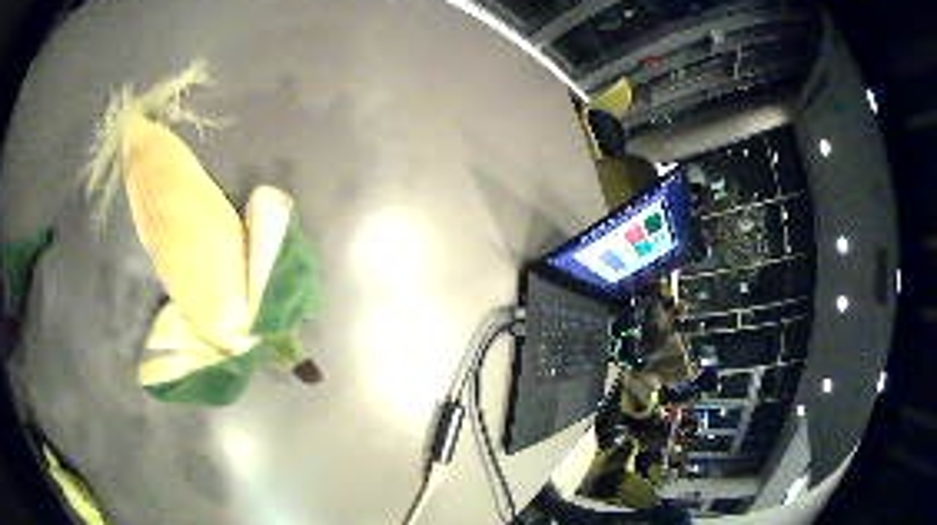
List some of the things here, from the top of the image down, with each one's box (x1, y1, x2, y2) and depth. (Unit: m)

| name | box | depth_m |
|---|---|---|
| yellow chair | [578, 76, 658, 209] | 0.846 |
| black laptop | [502, 169, 694, 452] | 0.395 |

